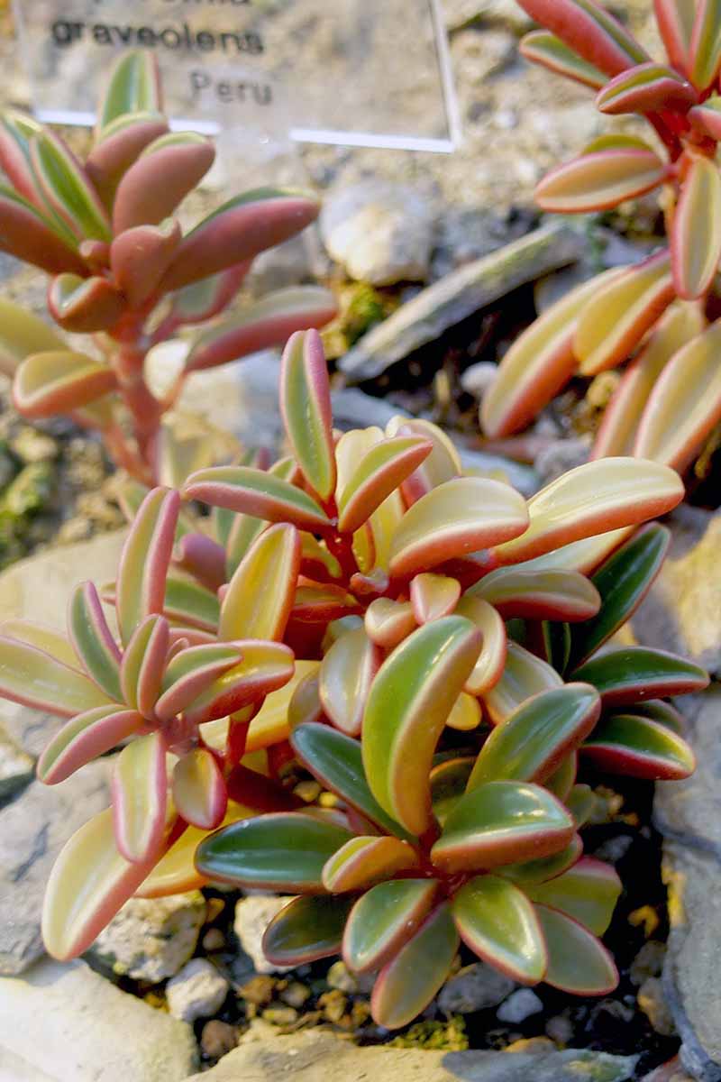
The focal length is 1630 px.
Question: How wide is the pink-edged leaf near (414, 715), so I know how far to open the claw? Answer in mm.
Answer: Approximately 14 millimetres.

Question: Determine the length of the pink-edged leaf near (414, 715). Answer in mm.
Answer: Approximately 35 millimetres.

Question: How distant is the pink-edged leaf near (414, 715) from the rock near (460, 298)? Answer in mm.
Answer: Approximately 195 millimetres.

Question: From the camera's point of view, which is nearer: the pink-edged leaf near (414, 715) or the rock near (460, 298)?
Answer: The pink-edged leaf.

